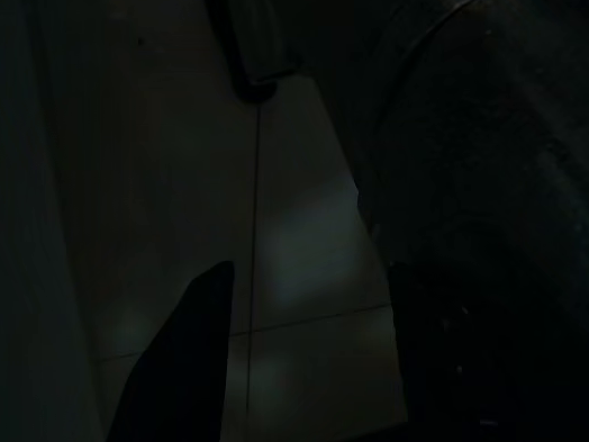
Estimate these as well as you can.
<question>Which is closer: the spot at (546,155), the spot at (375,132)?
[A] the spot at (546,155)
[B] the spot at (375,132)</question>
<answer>A</answer>
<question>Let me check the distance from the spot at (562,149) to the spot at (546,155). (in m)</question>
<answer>0.003 m</answer>
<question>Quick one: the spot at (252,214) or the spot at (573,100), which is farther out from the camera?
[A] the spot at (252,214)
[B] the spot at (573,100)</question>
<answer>A</answer>
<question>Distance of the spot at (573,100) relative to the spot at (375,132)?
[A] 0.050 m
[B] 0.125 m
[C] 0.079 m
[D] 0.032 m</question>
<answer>A</answer>
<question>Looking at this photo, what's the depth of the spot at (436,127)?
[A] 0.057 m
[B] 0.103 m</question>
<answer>B</answer>
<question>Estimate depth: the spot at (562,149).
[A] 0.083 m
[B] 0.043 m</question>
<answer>A</answer>
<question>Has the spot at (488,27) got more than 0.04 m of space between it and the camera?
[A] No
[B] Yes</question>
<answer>B</answer>
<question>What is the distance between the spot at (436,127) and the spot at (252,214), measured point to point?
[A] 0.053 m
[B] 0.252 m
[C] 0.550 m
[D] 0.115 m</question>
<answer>C</answer>
